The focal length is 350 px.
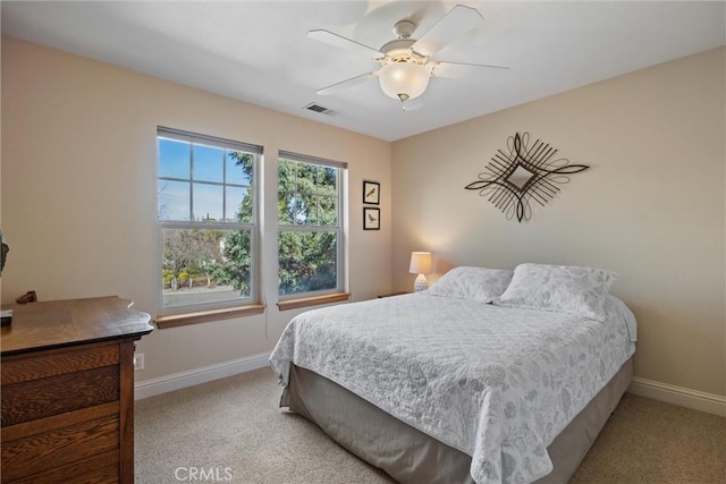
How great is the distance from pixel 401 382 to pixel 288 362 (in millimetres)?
1067

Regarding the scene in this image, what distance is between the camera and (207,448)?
2023 mm

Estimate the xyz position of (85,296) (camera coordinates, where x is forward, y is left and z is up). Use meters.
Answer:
(2.45, 1.95, -0.38)

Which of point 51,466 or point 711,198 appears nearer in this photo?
point 51,466

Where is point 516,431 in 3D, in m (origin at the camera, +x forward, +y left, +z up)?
(1.33, -0.59, -0.72)

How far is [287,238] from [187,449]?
2.10 metres

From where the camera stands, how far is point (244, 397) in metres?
2.70

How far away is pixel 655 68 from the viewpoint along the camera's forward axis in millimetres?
2621

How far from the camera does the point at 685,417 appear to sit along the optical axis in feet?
7.72

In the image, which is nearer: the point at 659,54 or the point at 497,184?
the point at 659,54

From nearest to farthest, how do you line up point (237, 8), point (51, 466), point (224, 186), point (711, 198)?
point (51, 466) → point (237, 8) → point (711, 198) → point (224, 186)

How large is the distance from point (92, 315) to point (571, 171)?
11.5 feet

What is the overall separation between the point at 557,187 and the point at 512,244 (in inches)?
25.8

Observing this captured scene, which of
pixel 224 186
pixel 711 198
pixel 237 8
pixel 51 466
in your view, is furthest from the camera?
pixel 224 186

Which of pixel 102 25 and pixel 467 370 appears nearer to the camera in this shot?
pixel 467 370

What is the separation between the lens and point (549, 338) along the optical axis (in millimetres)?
1851

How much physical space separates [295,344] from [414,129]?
287 cm

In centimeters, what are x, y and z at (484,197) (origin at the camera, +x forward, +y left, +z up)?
(363, -127, 46)

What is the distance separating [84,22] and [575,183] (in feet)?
12.1

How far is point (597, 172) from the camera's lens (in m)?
2.90

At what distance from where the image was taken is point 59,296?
7.72 ft

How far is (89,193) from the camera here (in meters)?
2.49

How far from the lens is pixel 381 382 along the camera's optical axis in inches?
69.6
